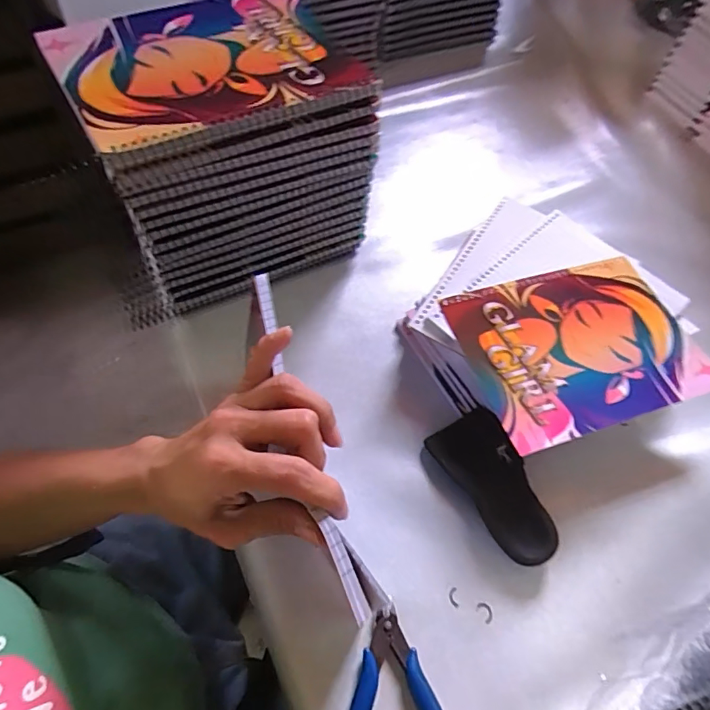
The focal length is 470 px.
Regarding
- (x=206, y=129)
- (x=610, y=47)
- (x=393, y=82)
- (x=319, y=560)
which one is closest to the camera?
(x=206, y=129)

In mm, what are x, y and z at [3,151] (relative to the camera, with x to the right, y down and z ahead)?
(-935, -539, 1239)

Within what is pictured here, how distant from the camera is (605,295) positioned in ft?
1.43

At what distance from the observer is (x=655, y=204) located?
0.59 m

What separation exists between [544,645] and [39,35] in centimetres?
54.9

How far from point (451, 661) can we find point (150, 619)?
26.2 centimetres

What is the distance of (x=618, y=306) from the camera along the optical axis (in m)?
0.43

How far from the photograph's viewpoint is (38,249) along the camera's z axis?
133.2cm

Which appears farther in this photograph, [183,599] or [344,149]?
[183,599]

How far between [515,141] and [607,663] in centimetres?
56.6

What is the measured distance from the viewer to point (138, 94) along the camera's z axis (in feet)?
1.03

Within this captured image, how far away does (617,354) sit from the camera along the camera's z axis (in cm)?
40.3

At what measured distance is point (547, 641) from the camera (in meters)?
0.33

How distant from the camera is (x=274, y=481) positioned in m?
0.21

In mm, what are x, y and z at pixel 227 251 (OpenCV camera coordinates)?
(-109, -88, 403)

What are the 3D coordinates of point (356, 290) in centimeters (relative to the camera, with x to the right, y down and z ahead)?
(0.1, -6.4, 48.3)

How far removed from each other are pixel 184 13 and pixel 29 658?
438 millimetres

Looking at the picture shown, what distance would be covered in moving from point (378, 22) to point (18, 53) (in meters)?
0.99

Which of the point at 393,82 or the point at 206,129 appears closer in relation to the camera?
the point at 206,129

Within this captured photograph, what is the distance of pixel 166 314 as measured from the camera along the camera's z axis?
418mm

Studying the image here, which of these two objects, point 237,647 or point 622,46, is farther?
point 622,46

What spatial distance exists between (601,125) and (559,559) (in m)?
0.57

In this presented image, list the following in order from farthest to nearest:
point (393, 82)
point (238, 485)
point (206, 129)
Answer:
point (393, 82) → point (206, 129) → point (238, 485)
